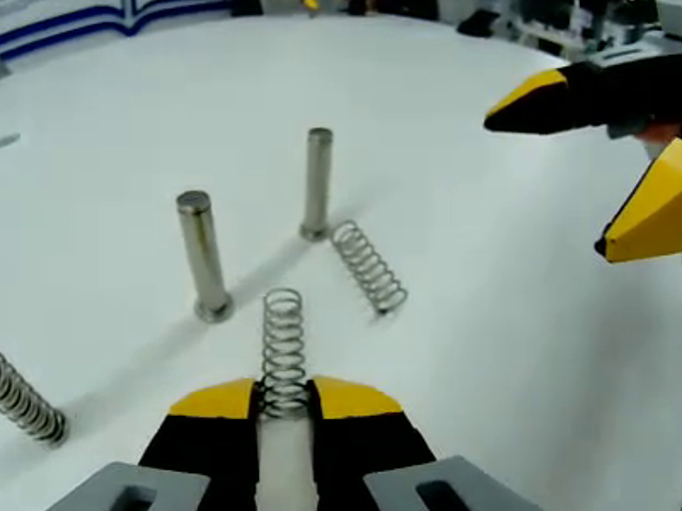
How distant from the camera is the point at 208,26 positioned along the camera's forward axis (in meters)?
0.85

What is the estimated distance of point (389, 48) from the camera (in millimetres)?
643

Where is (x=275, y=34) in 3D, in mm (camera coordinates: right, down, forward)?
(-134, -501, 704)

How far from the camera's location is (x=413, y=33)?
908 millimetres

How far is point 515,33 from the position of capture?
301.9 cm

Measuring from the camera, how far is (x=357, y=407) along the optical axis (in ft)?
0.29

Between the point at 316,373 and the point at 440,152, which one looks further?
the point at 440,152

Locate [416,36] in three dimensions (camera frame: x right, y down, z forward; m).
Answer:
(0.238, -0.596, 0.866)

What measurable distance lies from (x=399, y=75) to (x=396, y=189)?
0.32 m

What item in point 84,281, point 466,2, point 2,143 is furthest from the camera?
point 466,2

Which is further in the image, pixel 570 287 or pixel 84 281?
pixel 570 287

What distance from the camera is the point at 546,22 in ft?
10.07

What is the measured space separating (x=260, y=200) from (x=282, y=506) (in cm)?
16.8

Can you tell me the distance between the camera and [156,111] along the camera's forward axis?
0.31 meters

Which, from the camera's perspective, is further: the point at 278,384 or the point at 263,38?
the point at 263,38

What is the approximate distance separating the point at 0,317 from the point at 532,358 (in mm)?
253

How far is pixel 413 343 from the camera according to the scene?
148 mm

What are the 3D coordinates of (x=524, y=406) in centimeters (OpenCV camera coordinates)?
(7.8, 6.3, 12.7)

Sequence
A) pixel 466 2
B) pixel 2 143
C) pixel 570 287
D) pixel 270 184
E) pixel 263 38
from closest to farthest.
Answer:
1. pixel 570 287
2. pixel 270 184
3. pixel 2 143
4. pixel 263 38
5. pixel 466 2

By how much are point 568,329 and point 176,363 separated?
183mm

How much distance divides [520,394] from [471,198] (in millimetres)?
144

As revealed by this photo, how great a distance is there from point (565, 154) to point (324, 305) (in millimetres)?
325

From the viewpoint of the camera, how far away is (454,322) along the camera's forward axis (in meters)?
0.16
